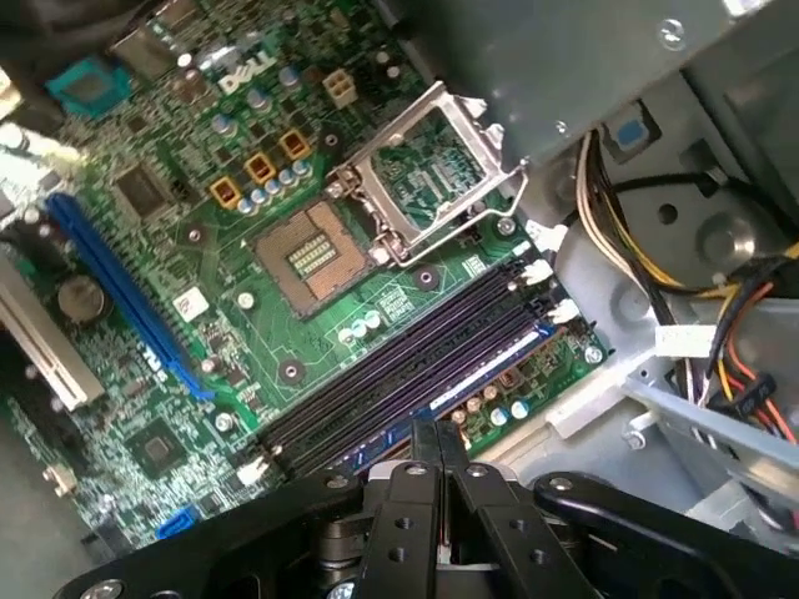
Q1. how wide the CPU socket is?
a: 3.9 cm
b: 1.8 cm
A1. a: 3.9 cm

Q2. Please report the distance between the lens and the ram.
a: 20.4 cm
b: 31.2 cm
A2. a: 20.4 cm

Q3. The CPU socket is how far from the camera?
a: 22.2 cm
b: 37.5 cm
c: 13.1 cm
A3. a: 22.2 cm

